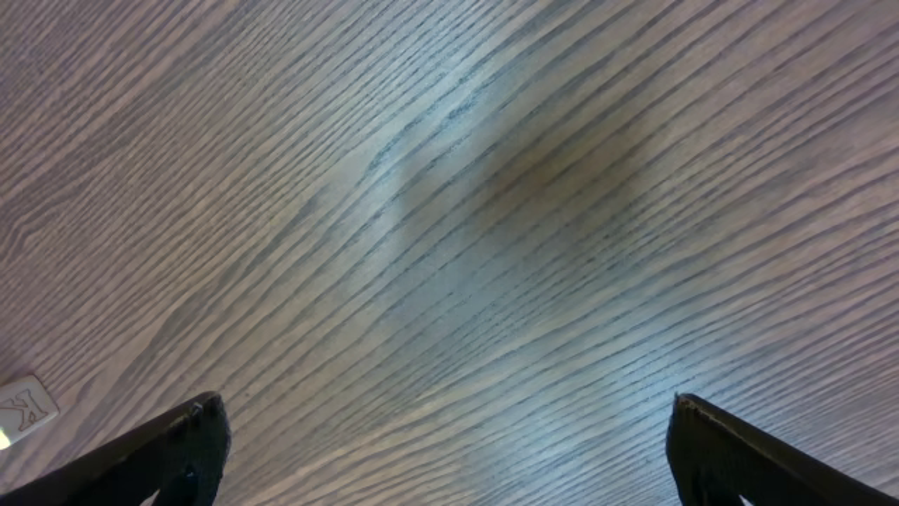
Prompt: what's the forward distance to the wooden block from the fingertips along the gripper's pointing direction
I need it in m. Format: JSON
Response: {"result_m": 0.134}

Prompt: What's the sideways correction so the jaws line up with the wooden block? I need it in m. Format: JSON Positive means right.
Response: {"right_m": -0.250}

